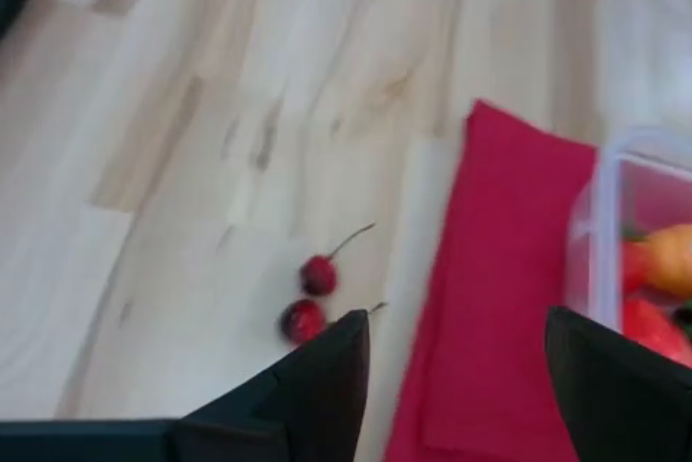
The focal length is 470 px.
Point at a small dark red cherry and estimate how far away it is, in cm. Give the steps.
Location: (301, 322)
Edge pixels: (283, 333), (320, 309)
Apparent size = √((320 − 283)² + (333 − 309)²) = 44 px
Physical size ≈ 2.1 cm
Distance from the camera = focal length × physical size / apparent size = 470 × 2.1 / 44 = 22.4 cm
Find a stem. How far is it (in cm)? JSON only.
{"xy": [369, 226], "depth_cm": 26.5}
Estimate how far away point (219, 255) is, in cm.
24.2
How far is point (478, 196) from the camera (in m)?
0.276
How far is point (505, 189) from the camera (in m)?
0.283
